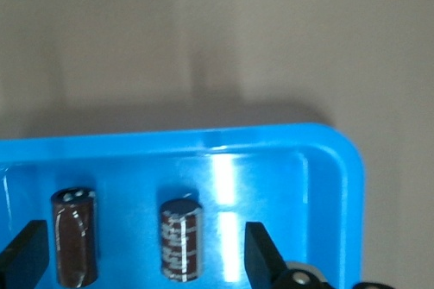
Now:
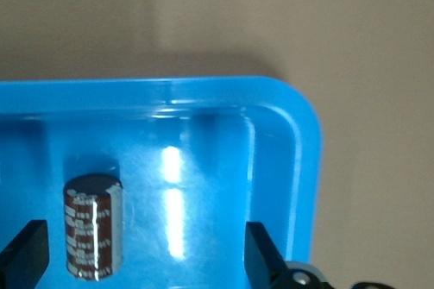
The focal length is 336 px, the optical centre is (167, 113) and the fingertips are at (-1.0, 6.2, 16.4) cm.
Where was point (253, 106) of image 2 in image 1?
[304, 146]
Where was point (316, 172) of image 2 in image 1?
[361, 198]
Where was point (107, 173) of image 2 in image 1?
[189, 199]
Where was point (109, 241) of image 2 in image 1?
[195, 251]
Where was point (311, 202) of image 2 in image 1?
[359, 222]
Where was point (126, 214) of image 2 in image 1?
[205, 231]
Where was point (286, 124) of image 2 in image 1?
[333, 159]
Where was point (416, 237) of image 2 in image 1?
out of view
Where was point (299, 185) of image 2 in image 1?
[347, 209]
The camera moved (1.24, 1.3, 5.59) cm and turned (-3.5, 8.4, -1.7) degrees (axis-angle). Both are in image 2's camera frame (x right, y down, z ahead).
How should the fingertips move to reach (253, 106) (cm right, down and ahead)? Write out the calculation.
Match in image 1: (304, 146)
Lens distortion: small, but the parallax is too slight for a reliable depth
Depth ≈ 15.7 cm
Right of the camera = (x - centre x) * depth / focal length = (253 - 167) * 15.7 / 336 = 4.0 cm
Down from the camera = (y - centre y) * depth / focal length = (106 - 113) * 15.7 / 336 = -0.3 cm
Offset = (right, down, depth) - fingertips = (4.0, -0.3, 15.7) - (-1.0, 6.2, 16.4) = (5.0, -6.5, -0.7) cm
Between the fingers? no
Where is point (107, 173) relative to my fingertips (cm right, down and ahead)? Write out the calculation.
Match in image 1: (189, 199)
Lens distortion: small
Corrected for the turn = (189, 199) rotated by (3.5, -8.4, 1.7) degrees = (137, 177)
Shift in x = 137 - 107 = 30 px
Pixels from centre = 137 - 167 = -30 px
Depth = (focal length * move right - pixels from centre * move ahead) / shift = (336 * 1.24 - (-30) * 5.59) / 30 = (416.64 - (-167.7)) / 30 = 584.34 / 30 = 19.5 cm
Right of the camera = (x - centre x) * depth / focal length = (107 - 167) * 19.5 / 336 = -3.5 cm
Down from the camera = (y - centre y) * depth / focal length = (173 - 113) * 19.5 / 336 = 3.5 cm
Offset = (right, down, depth) - fingertips = (-3.5, 3.5, 19.5) - (-1.0, 6.2, 16.4) = (-2.5, -2.7, 3.1) cm
Between the fingers? no
